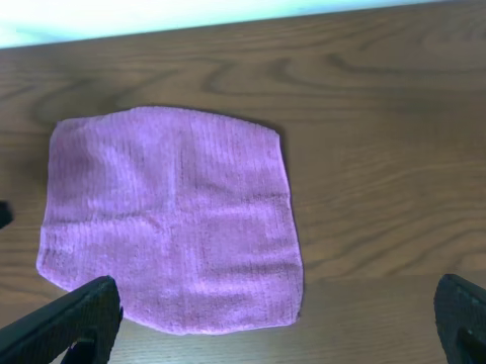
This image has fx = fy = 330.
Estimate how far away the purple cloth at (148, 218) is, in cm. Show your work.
Actual size ≈ 31.0 cm
Endpoints: (47, 207), (295, 234)
Size in the image = √((295 − 47)² + (234 − 207)²) = 249 px
Depth = focal length × actual size ÷ size in the image = 330 × 31.0 ÷ 249 = 41.1 cm
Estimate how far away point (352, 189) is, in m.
0.392
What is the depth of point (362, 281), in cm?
36.7
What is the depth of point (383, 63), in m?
0.427
